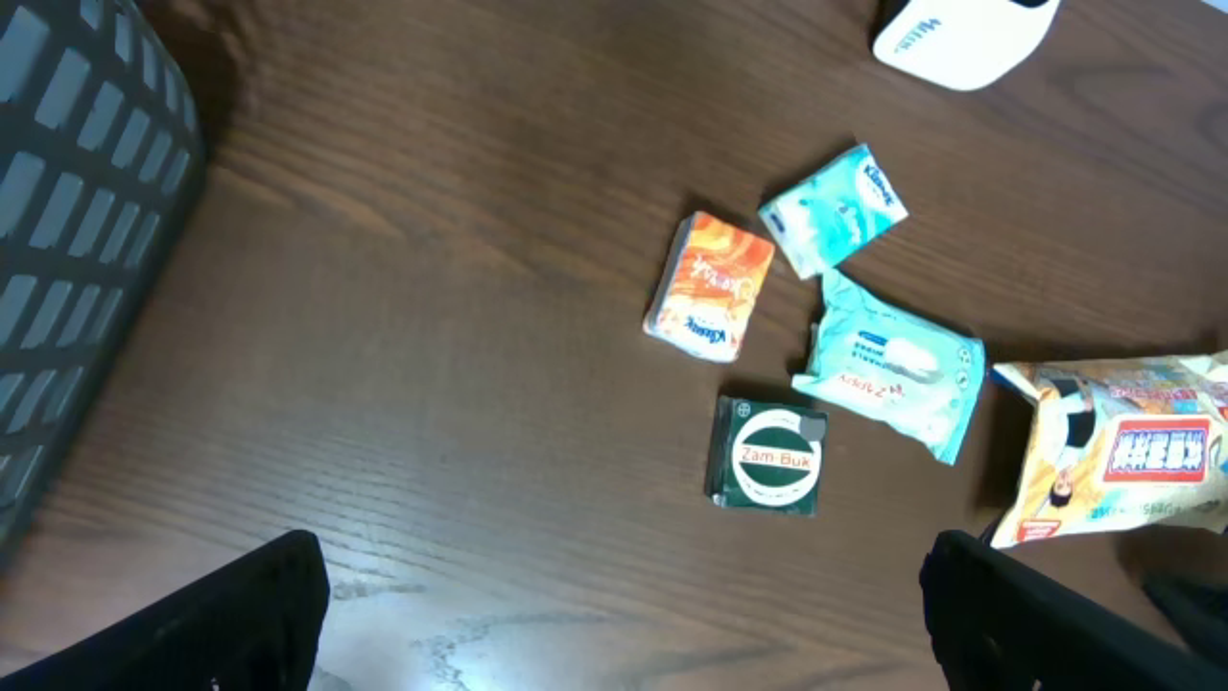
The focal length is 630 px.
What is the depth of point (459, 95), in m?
0.350
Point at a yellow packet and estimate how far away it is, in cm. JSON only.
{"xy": [1123, 461], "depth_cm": 38.8}
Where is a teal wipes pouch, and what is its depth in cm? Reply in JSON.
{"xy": [897, 367], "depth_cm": 37.0}
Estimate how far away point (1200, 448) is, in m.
0.399
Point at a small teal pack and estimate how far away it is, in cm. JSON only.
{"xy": [826, 219], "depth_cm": 36.7}
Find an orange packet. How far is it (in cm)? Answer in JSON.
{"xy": [718, 262], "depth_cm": 35.1}
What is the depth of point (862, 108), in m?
0.407
